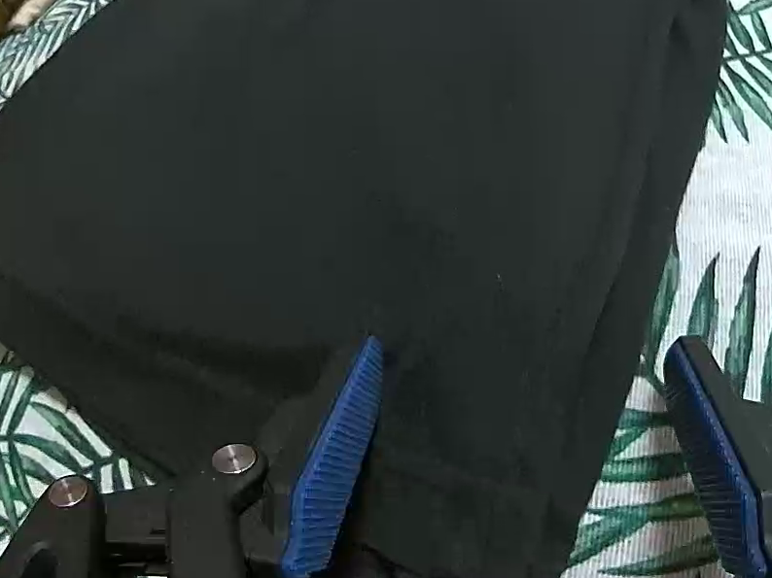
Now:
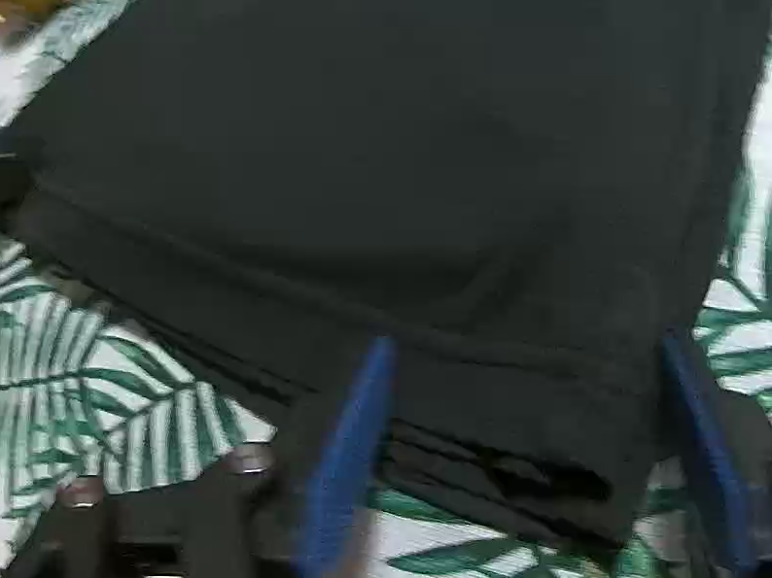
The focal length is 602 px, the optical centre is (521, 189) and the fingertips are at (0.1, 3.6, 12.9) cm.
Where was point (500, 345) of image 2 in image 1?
[397, 452]
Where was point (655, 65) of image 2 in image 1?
[578, 139]
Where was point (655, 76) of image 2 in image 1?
[577, 152]
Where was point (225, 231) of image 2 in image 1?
[134, 309]
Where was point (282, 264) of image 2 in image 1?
[187, 349]
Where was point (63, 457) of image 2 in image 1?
out of view
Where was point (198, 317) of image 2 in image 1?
[109, 396]
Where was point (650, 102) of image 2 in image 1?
[569, 183]
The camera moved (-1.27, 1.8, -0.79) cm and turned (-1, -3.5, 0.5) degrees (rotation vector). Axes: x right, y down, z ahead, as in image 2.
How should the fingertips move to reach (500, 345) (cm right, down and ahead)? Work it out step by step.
In image 1: (397, 452)
Lens distortion: too large to triangulate
Estimated depth ≈ 11.7 cm
Right of the camera = (x - centre x) * depth / focal length = (500 - 521) * 11.7 / 602 = -0.4 cm
Down from the camera = (y - centre y) * depth / focal length = (345 - 189) * 11.7 / 602 = 3.0 cm
From the fingertips = (right, down, depth) - fingertips = (-0.4, 3.0, 11.7) - (0.1, 3.6, 12.9) = (-0.5, -0.6, -1.2) cm
Between the fingers? yes
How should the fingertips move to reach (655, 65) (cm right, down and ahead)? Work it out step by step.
In image 1: (578, 139)
Lens distortion: small
With the camera's turn undone = (578, 139) rotated by (1, 3.5, -0.5) degrees = (615, 127)
Disparity in y = 127 - 65 = 62 px
Pixels from centre = 127 - 189 = -62 px
Depth = (focal length * move down - pixels from centre * move ahead) / disparity = (602 * 1.8 - (-62) * (-0.79)) / 62 = (1083.6 - 48.98) / 62 = 1034.62 / 62 = 16.7 cm
Right of the camera = (x - centre x) * depth / focal length = (655 - 521) * 16.7 / 602 = 3.7 cm
Down from the camera = (y - centre y) * depth / focal length = (65 - 189) * 16.7 / 602 = -3.4 cm
From the fingertips = (right, down, depth) - fingertips = (3.7, -3.4, 16.7) - (0.1, 3.6, 12.9) = (3.6, -7.0, 3.8) cm
Between the fingers? no
